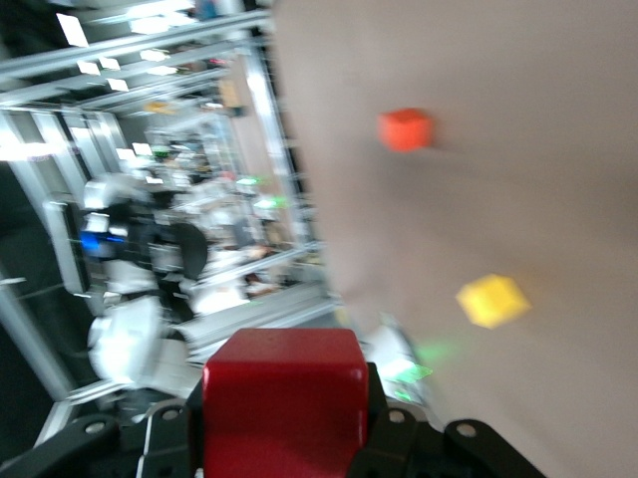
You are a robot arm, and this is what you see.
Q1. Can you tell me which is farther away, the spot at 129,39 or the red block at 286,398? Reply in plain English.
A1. The more distant is the spot at 129,39.

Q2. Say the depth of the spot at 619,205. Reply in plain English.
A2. 35.1 cm, roughly.

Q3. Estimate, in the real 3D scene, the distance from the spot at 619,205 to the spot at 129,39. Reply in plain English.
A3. I'd say 151.0 cm.

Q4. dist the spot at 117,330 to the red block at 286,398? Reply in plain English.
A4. Approximately 38.7 cm.

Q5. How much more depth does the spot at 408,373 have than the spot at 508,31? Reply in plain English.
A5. It's 62.5 cm deeper.

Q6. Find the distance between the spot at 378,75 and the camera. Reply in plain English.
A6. Estimated at 70.7 cm.

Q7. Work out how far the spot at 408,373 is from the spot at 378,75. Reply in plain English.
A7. Roughly 74.8 cm.

